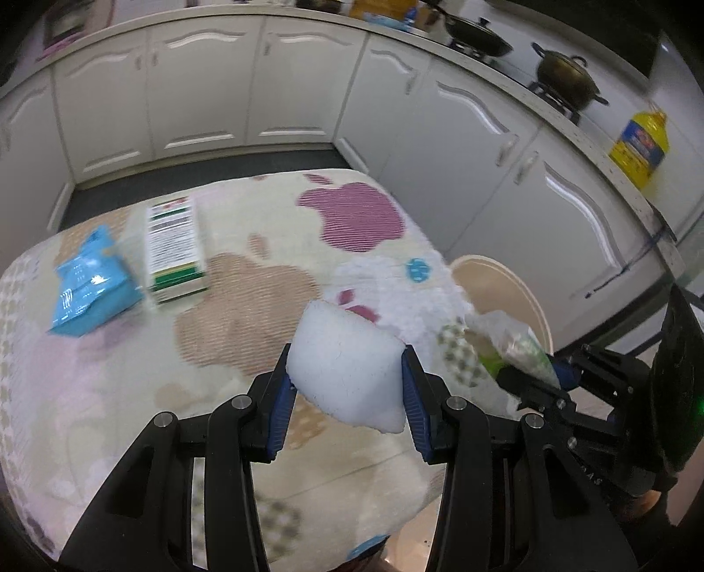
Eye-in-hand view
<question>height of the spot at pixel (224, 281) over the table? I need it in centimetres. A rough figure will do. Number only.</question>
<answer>0</answer>
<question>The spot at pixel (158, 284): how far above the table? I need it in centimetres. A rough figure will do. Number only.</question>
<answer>3</answer>
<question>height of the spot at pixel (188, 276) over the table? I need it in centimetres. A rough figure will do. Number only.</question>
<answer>3</answer>
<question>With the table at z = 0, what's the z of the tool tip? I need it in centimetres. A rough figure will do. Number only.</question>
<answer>8</answer>
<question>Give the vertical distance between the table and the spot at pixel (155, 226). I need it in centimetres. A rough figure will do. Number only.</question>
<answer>3</answer>
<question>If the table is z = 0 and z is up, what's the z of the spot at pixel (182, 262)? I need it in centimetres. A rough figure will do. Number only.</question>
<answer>3</answer>
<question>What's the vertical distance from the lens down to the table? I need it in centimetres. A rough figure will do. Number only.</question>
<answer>20</answer>
